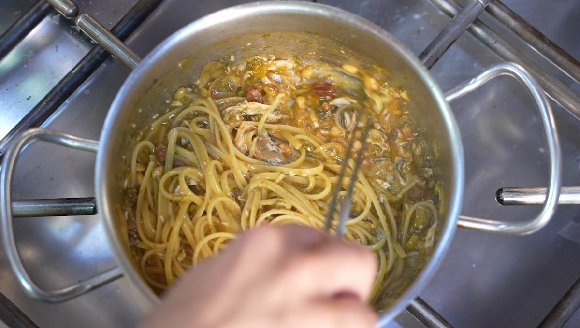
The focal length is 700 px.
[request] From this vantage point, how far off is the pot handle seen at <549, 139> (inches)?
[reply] approx. 15.7 inches
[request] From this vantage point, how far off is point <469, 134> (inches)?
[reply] approx. 21.0 inches
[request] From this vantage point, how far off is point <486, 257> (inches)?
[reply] approx. 20.2 inches
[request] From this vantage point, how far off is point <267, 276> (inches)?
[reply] approx. 11.8 inches
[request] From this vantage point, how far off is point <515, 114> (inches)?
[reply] approx. 21.1 inches
